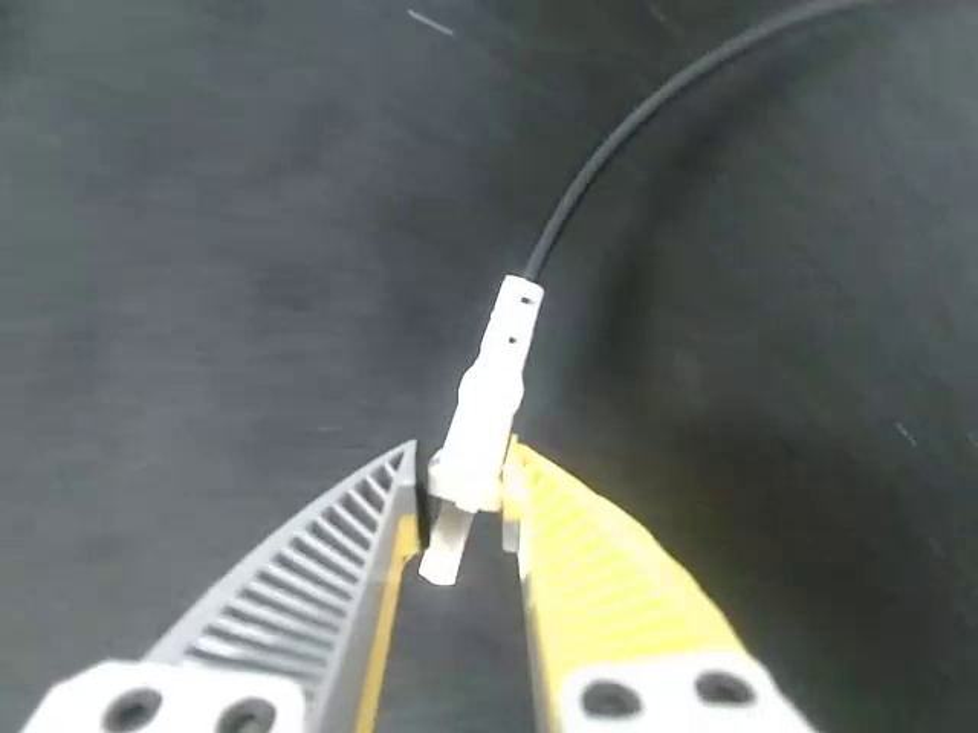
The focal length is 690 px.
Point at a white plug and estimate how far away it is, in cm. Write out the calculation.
Position in the image: (466, 466)
Opposite edges: (450, 425), (510, 437)
Size in the image = sqrt((510 - 450)^2 + (437 - 425)^2) = 61 px
Actual size: about 1.1 cm
Distance from the camera = focal length * actual size / size in the image = 690 * 1.1 / 61 = 12.4 cm
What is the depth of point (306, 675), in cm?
7.8
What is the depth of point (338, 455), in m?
0.158
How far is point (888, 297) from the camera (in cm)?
14.0
